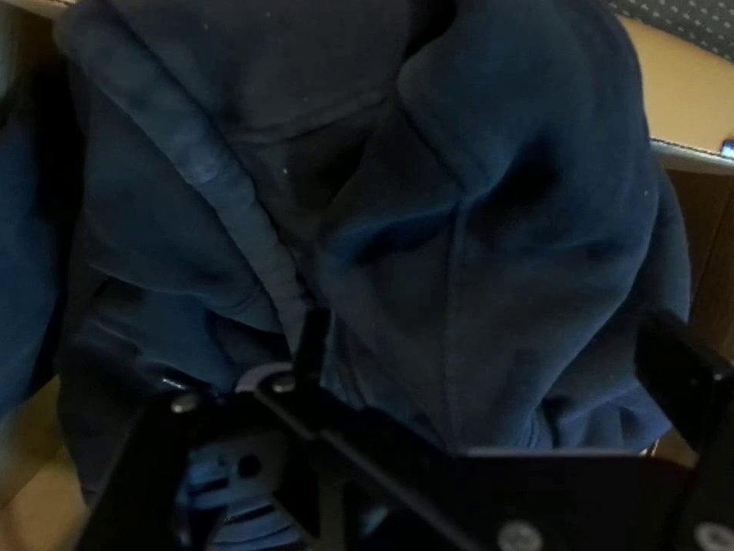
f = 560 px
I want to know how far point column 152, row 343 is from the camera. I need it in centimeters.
30.7 cm.
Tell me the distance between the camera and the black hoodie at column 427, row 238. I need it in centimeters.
21.9 cm.
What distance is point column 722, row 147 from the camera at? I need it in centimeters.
56.5 cm.
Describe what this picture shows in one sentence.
A crumpled dark blue garment lies in what looks like a cardboard box, with a black robotic gripper in front of it.
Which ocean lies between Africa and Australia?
The Indian Ocean lies between Africa and Australia.
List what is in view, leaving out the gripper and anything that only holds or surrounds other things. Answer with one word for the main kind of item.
Clothing
